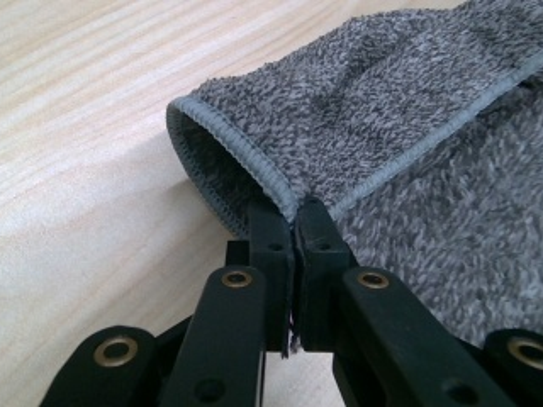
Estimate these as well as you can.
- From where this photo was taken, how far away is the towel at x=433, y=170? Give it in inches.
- 5.9 inches
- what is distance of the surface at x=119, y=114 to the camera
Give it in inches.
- 5.4 inches
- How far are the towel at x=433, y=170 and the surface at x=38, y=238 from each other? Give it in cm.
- 14.6 centimetres
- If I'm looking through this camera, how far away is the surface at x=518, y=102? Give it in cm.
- 17.1 centimetres
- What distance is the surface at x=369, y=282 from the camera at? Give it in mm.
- 74 millimetres
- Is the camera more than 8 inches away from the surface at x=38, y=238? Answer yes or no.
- no
